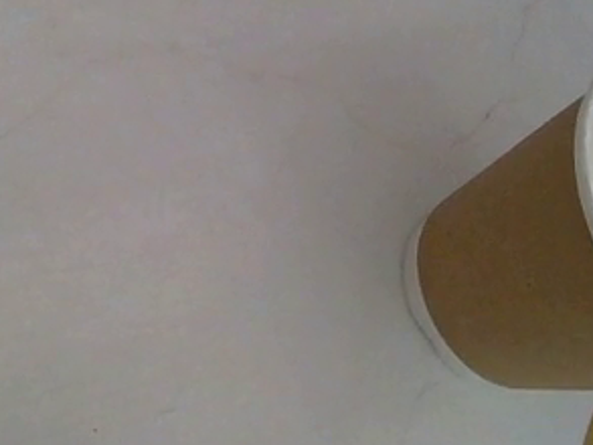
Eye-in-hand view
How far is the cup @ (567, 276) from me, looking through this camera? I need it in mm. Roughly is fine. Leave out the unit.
195

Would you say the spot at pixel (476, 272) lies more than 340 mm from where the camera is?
no

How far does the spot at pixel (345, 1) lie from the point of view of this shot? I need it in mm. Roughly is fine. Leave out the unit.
289

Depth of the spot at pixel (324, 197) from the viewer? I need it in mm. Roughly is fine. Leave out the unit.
259

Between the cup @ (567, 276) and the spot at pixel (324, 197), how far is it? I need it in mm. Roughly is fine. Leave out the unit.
86

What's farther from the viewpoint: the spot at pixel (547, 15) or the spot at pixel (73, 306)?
spot at pixel (547, 15)

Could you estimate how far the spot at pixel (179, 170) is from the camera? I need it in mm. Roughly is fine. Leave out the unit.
238

